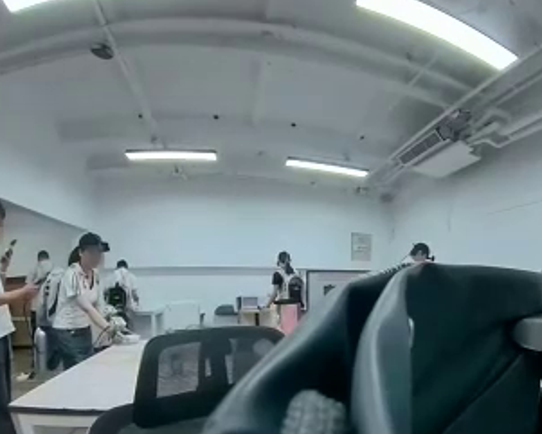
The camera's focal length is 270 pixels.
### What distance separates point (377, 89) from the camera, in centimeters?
The depth is 317.7cm.

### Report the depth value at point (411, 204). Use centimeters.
Depth: 472.2cm.

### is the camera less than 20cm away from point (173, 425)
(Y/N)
N

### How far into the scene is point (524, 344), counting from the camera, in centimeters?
That's 12.2cm.

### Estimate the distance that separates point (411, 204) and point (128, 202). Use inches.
Best guess: 201.6in.

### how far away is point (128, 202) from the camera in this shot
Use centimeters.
Somewhere near 507.7cm.

